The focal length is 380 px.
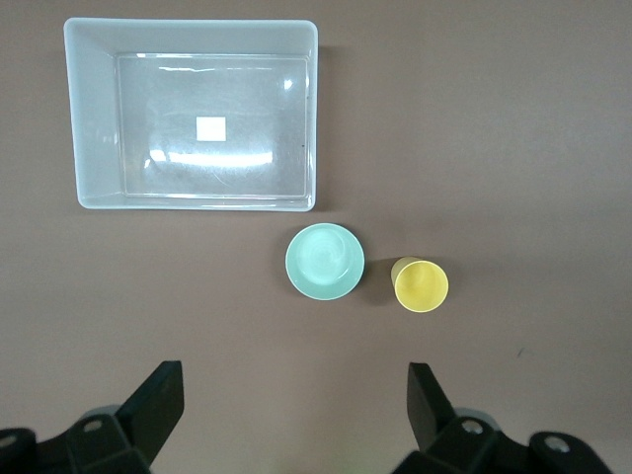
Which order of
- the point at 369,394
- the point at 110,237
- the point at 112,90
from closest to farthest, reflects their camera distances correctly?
the point at 112,90
the point at 110,237
the point at 369,394

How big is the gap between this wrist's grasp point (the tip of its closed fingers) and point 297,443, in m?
0.59

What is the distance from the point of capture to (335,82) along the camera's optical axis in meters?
0.58

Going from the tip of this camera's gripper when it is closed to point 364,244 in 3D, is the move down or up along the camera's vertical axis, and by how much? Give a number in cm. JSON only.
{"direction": "up", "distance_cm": 5.7}

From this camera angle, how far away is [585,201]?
61.2 centimetres

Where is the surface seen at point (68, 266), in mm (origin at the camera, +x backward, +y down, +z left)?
(-623, 41, 411)

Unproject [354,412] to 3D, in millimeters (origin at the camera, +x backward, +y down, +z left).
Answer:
(-666, 299, -61)

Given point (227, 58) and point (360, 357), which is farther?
point (360, 357)

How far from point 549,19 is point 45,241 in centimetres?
86.0

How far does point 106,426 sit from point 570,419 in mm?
801

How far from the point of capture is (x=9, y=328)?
0.64m

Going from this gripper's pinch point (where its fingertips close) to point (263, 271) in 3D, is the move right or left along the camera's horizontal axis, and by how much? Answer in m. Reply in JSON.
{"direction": "left", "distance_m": 0.081}

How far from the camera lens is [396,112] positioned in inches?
23.22

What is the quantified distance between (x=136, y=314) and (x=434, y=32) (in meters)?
0.65

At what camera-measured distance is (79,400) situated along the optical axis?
0.66m

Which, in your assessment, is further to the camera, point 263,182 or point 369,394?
point 369,394

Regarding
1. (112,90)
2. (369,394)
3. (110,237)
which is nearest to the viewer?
(112,90)

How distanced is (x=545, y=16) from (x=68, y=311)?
34.96 inches

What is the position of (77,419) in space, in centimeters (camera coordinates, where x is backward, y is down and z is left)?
(-66.5, 31.2, 42.4)

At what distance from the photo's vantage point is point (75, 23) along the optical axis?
474 millimetres

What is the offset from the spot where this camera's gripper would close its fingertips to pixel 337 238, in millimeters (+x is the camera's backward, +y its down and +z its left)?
(-453, -67, -39)

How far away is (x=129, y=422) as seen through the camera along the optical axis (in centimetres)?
11.4

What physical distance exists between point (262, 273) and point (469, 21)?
19.76 inches

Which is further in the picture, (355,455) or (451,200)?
(355,455)

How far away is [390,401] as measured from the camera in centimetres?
66.3

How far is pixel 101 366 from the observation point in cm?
65.1

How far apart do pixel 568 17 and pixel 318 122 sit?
40.6cm
